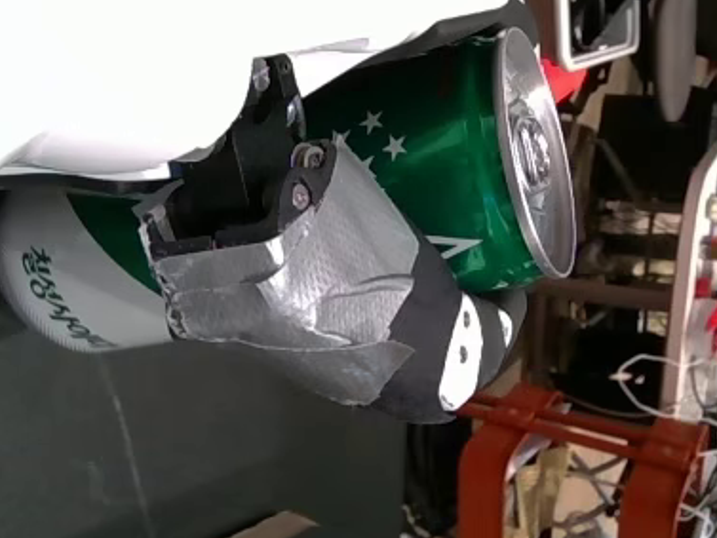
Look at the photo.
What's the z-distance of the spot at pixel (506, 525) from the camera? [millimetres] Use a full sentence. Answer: The spot at pixel (506, 525) has a depth from the camera of 1327 mm.
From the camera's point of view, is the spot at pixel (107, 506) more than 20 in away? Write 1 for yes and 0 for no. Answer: 0
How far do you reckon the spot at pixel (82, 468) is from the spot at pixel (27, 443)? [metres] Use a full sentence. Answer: Going straight from the spot at pixel (82, 468) to the spot at pixel (27, 443) covers 0.024 m.
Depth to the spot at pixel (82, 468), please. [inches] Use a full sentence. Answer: Measured from the camera, the spot at pixel (82, 468) is 10.2 in away.
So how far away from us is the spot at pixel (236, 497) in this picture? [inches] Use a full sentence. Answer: The spot at pixel (236, 497) lies at roughly 12.9 in from the camera.
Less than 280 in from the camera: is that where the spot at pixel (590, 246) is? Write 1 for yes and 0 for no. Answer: 1
